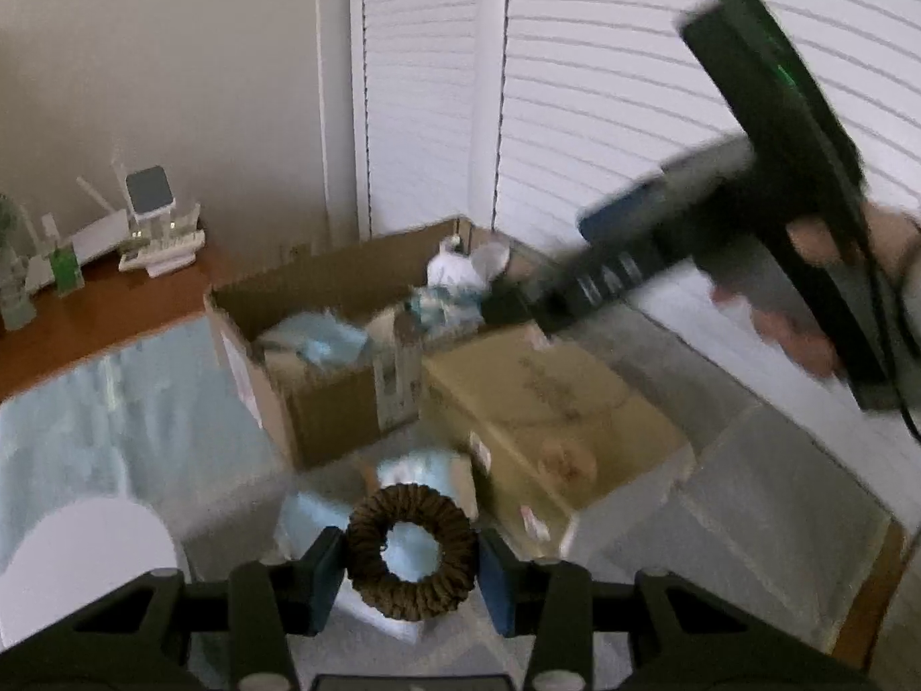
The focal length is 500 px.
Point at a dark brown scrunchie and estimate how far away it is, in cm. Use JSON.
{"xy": [404, 601], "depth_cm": 13.6}
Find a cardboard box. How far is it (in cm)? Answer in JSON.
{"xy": [575, 458], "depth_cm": 22.5}
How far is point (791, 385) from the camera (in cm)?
32.4
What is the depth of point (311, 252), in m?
1.03
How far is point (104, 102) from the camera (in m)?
0.60
